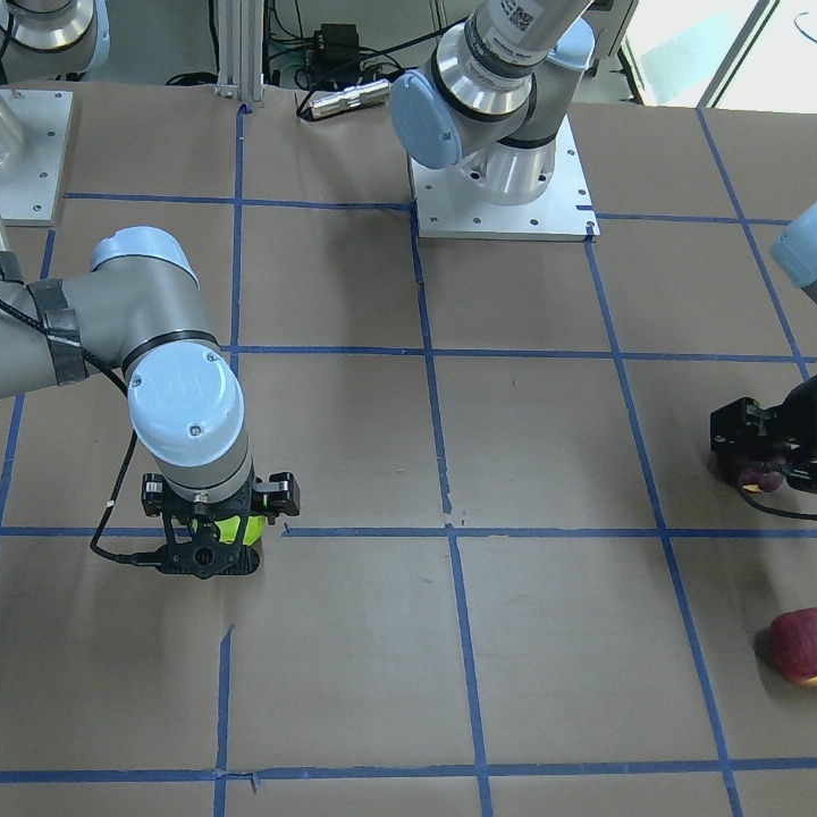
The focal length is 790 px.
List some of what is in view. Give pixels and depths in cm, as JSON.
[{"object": "aluminium frame post", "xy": [241, 24], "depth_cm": 108.6}, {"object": "bright red apple", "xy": [815, 647], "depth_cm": 75.5}, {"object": "silver flashlight", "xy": [348, 98], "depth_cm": 118.2}]
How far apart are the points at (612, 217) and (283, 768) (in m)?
0.85
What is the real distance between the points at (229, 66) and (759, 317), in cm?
80.6
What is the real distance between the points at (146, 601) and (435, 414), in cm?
39.3
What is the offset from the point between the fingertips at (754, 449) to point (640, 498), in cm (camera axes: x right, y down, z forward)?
-12.1, 5.6, 1.5
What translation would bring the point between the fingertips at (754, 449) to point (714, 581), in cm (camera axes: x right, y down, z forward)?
-6.1, 14.1, -3.1
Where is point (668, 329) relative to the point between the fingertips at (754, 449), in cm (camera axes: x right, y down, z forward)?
-3.1, -14.9, 13.6
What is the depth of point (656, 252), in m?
1.09
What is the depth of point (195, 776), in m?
0.73
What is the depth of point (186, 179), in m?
1.10
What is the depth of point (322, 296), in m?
1.02
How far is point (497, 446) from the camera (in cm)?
92.2
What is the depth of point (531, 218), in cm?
108.9
